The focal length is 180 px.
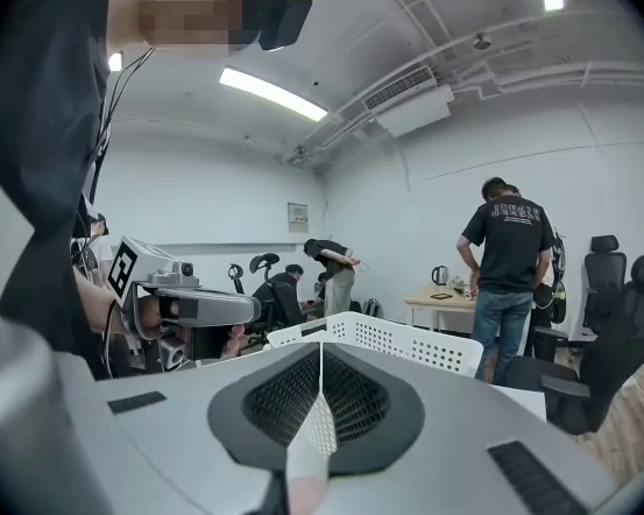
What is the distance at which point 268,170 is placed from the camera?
9.938ft

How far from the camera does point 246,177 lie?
2773 millimetres

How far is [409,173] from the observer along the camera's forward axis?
2.423 meters

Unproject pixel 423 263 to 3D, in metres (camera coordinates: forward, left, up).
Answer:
(2.389, -1.487, -0.098)

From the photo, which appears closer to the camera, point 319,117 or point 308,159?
point 319,117

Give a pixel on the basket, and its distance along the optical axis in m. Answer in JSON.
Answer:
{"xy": [397, 345], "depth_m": 0.368}

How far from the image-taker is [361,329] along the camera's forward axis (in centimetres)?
47.4

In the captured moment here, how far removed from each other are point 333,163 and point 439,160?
2151 millimetres

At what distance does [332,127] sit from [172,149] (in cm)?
258.6

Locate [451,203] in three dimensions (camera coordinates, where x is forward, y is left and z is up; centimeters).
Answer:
(202.1, -174.8, 72.8)

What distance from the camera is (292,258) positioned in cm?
343.4

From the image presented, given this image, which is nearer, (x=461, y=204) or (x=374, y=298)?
(x=461, y=204)

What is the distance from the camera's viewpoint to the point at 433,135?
6.690ft

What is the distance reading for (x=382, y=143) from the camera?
268.3 centimetres

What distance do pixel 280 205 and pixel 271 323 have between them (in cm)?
214.7

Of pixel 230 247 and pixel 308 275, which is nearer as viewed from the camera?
pixel 230 247

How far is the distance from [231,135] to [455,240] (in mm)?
3543

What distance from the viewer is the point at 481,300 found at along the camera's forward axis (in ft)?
2.858
